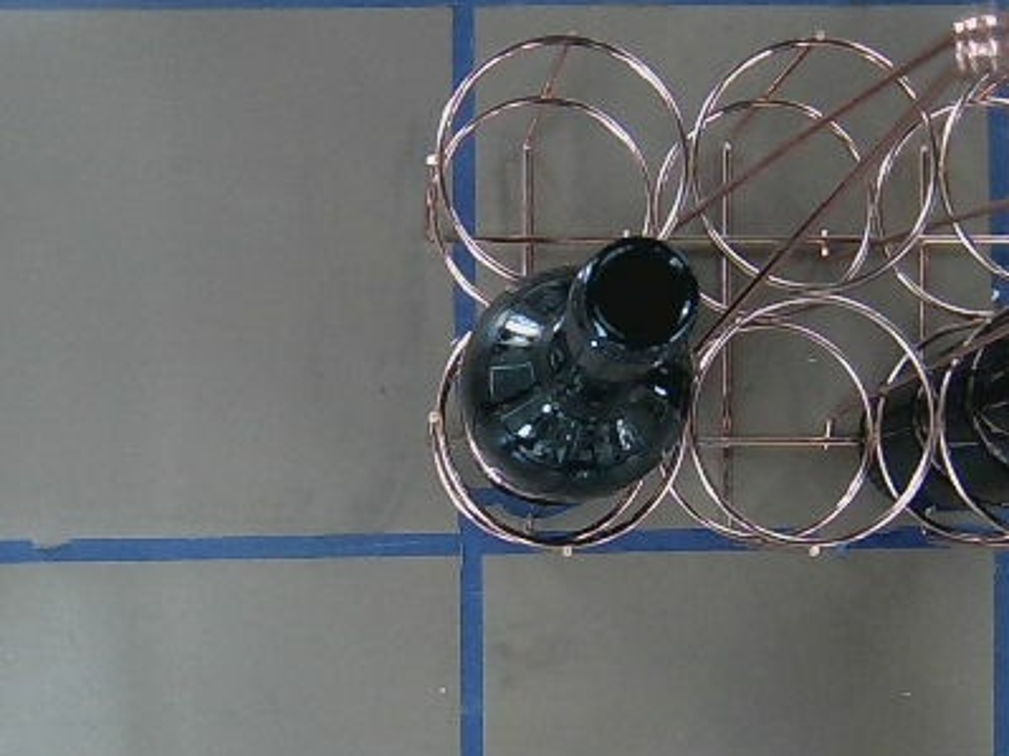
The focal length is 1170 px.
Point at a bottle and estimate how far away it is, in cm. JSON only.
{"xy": [587, 329], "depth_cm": 26.2}
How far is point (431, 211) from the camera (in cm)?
49.2
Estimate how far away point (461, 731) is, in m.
0.514
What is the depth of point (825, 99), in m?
0.514
